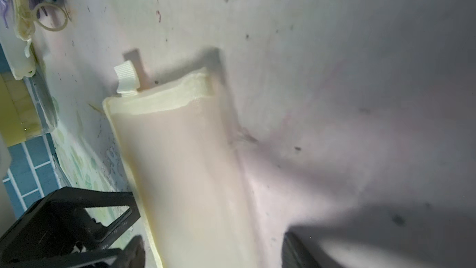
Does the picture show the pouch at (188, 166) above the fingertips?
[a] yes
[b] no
a
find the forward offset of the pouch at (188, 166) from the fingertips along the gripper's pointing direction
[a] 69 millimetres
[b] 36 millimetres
b
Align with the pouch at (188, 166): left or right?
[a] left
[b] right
a
